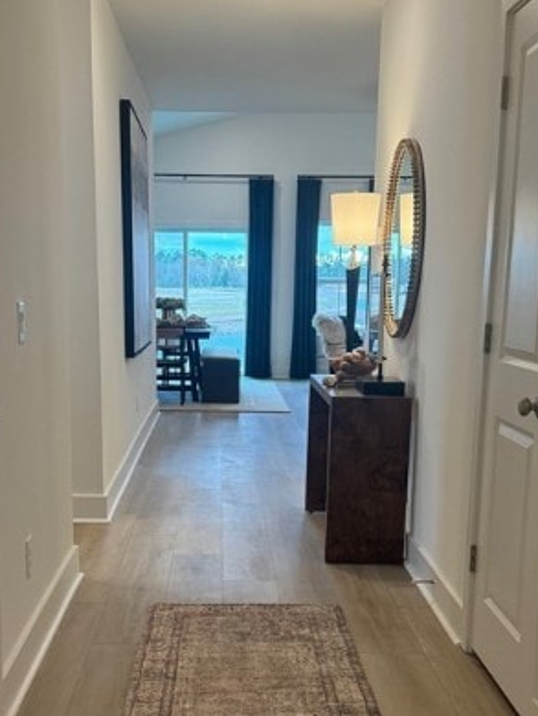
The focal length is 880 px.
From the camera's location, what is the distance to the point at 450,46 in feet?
11.7

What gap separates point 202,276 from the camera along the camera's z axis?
38.5 feet

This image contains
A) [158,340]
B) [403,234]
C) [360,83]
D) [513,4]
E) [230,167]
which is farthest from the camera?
[230,167]

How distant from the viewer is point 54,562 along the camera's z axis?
3.17 meters

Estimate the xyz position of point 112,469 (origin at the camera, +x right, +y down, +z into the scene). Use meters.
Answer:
(-0.88, 0.63, 4.91)

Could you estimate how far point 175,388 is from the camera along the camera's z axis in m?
9.70

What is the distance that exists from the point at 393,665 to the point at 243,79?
210 inches

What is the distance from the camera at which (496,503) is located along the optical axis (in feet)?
9.07

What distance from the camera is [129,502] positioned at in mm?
4922

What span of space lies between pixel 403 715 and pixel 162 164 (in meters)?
9.77

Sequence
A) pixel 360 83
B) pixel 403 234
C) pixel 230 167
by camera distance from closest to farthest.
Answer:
pixel 403 234 < pixel 360 83 < pixel 230 167

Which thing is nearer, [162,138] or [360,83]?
[360,83]

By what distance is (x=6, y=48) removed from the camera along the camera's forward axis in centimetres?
267

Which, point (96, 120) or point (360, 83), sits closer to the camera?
point (96, 120)

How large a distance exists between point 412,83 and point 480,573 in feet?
7.89

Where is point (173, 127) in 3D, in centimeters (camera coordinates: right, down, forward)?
(-118, -278, 1121)

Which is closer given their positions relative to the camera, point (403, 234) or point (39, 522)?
point (39, 522)

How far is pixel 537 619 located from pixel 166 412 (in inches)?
250

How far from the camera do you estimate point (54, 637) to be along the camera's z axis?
2.98 m

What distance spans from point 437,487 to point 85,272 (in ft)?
6.82

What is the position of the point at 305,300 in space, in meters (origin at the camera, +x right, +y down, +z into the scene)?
(0.46, -0.71, 11.41)

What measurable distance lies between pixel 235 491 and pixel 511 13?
313 cm

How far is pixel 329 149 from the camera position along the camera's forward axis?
449 inches
